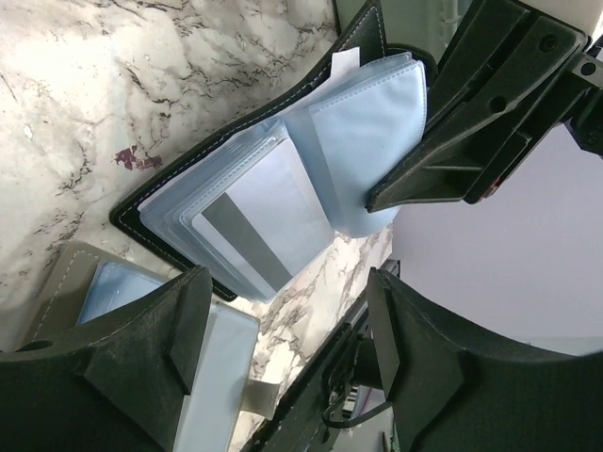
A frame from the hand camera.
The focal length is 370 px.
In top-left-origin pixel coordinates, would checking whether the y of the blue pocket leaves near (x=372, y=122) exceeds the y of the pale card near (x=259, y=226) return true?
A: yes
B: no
B
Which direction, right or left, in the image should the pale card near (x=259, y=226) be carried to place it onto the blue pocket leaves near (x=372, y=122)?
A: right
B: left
A
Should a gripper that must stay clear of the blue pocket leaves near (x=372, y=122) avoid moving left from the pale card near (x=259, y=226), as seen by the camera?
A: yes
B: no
B
